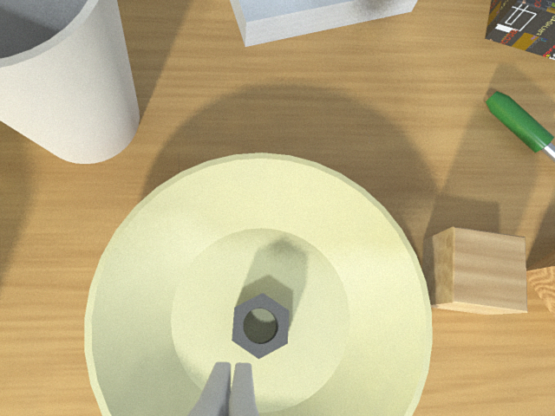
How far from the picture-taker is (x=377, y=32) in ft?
0.889

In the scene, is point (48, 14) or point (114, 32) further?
point (48, 14)

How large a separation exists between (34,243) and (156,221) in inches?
2.56

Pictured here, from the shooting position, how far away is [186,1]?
26.4 cm

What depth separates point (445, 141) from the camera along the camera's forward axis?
25.6 centimetres

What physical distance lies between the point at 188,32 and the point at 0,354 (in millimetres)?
196

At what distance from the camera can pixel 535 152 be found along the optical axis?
0.259m

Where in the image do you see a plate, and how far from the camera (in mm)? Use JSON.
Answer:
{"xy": [242, 255], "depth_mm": 223}

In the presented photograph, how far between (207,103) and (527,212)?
0.191 m

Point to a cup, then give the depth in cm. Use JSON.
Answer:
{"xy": [68, 77], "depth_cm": 15.0}

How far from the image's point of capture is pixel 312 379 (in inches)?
8.30

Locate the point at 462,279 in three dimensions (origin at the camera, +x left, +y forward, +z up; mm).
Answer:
(-84, 198, -32)

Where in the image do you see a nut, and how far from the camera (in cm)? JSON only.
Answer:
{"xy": [279, 326], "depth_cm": 20.3}

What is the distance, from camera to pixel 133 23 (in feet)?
0.842

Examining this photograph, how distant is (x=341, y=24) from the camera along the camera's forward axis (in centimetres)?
26.8

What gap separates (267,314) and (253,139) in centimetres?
9.5

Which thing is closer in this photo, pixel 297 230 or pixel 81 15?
pixel 81 15

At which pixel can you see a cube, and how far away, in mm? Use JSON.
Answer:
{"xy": [476, 271], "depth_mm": 200}

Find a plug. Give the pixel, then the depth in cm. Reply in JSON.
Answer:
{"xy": [521, 124], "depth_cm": 25.0}

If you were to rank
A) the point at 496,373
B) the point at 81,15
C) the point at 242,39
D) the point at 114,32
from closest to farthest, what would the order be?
the point at 81,15 → the point at 114,32 → the point at 496,373 → the point at 242,39

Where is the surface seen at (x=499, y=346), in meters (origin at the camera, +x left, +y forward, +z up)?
(-0.115, 0.227, -0.072)

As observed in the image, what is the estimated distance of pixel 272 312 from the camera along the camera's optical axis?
0.678 ft
